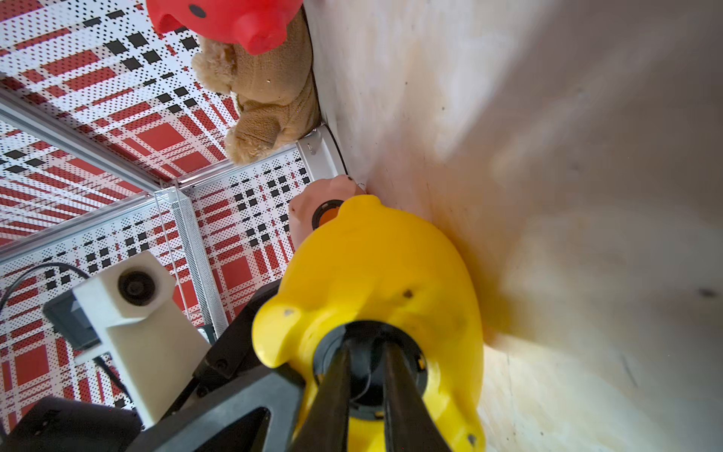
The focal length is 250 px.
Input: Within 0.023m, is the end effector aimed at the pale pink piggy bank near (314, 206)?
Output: No
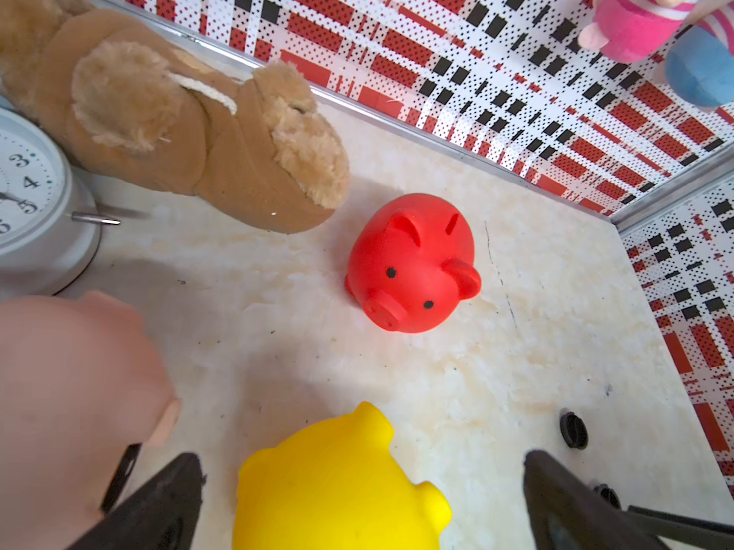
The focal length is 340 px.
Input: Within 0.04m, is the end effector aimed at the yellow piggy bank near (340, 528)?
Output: No
